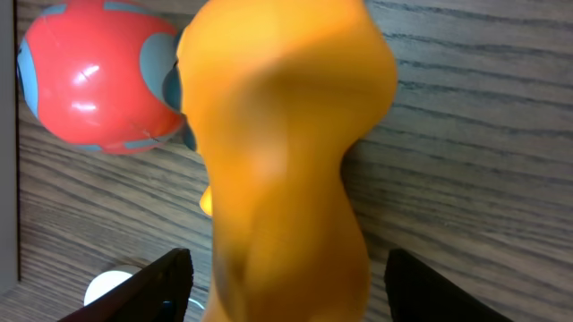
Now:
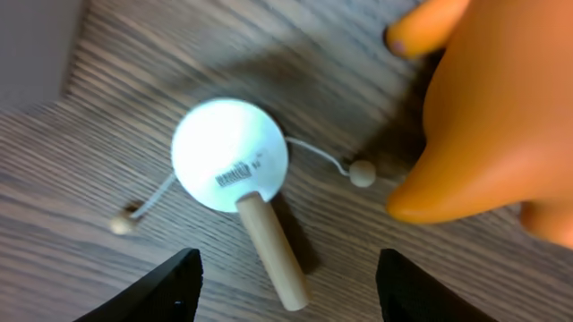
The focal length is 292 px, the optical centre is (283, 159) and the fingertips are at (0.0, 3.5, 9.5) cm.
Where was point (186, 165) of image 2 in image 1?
out of view
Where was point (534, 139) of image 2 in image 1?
out of view
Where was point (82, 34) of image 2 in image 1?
[20, 239]
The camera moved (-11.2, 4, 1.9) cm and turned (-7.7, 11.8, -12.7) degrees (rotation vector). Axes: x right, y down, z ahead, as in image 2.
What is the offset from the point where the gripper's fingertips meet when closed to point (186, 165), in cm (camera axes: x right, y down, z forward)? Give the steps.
Match in image 1: out of view, so can't triangulate
Depth by eye ≈ 12.9 cm
Right of the camera = (x - centre x) · depth / focal length = (186 - 283) · 12.9 / 292 = -4.3 cm
Down from the camera = (y - centre y) · depth / focal length = (165 - 159) · 12.9 / 292 = 0.3 cm
From the fingertips = (right, down, depth) - fingertips = (-4.3, 0.3, 12.9) - (0.0, 3.5, 9.5) = (-4.3, -3.2, 3.4) cm
Is that point where the fingertips would close? no
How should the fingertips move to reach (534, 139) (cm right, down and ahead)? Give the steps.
Match in image 1: out of view, so can't triangulate
Depth by eye ≈ 7.5 cm
Right of the camera = (x - centre x) · depth / focal length = (534 - 283) · 7.5 / 292 = 6.4 cm
Down from the camera = (y - centre y) · depth / focal length = (139 - 159) · 7.5 / 292 = -0.5 cm
From the fingertips = (right, down, depth) - fingertips = (6.4, -0.5, 7.5) - (0.0, 3.5, 9.5) = (6.4, -4.0, -2.0) cm
Is that point where the fingertips would close? no
